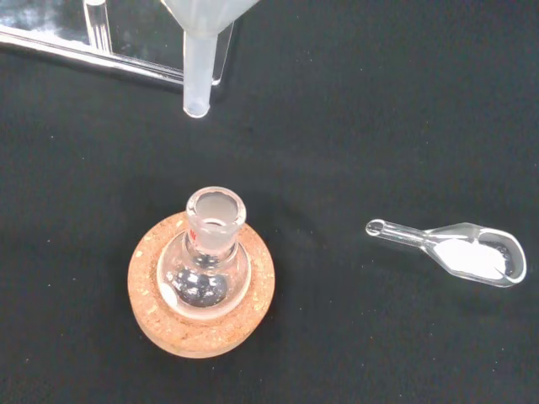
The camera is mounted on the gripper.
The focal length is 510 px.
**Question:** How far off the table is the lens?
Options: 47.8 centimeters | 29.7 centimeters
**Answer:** 29.7 centimeters

